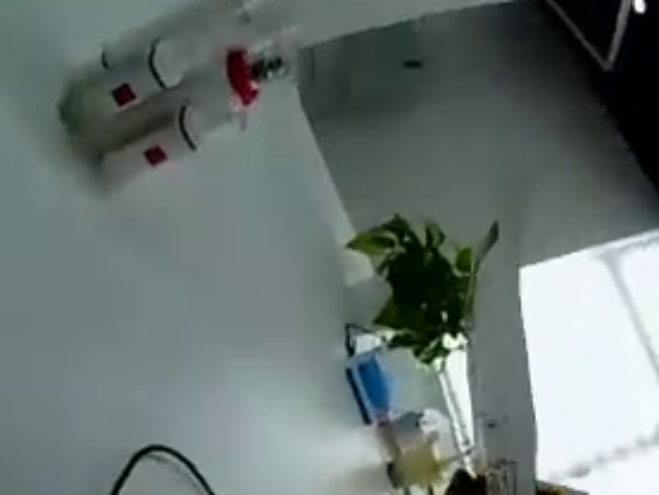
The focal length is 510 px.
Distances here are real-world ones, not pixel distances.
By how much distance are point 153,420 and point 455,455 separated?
0.86 meters

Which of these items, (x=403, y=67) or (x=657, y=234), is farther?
(x=403, y=67)

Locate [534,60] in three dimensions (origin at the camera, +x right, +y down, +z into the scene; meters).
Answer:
(1.382, -1.370, 3.225)

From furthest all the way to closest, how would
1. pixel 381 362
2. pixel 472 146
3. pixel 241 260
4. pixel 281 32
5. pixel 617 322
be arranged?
pixel 472 146 > pixel 617 322 > pixel 381 362 > pixel 241 260 > pixel 281 32

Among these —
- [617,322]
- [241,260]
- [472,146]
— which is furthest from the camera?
[472,146]

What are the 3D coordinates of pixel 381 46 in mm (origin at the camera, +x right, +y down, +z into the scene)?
(308, -1485, 3547)

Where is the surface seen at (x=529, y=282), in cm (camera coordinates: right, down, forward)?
(109.7, 19.2, 261.6)

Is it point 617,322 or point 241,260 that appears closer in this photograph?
point 241,260

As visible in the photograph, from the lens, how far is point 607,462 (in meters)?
2.06

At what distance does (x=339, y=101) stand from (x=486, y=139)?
1056 mm

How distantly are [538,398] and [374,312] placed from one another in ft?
5.13

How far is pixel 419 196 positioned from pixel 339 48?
146.5 cm

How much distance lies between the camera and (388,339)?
3.992 feet

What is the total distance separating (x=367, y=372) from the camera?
1.02 meters

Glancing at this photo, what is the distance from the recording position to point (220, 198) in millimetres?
609

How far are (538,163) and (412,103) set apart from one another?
3.081 ft

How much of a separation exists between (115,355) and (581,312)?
2624 mm

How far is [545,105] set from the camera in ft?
9.95

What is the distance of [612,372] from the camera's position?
7.410 ft

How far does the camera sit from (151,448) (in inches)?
12.29

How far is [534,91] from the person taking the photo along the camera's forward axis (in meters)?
3.10

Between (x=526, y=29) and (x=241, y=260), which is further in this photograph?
(x=526, y=29)

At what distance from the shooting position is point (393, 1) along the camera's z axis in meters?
2.69
